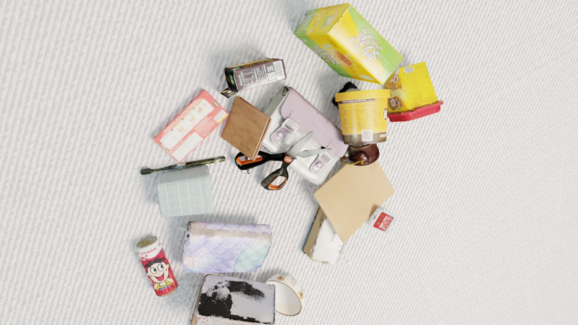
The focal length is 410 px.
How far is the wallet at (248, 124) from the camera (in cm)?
88.3
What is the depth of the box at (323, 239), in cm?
105.6
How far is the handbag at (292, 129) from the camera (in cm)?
94.3
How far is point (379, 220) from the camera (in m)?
1.07
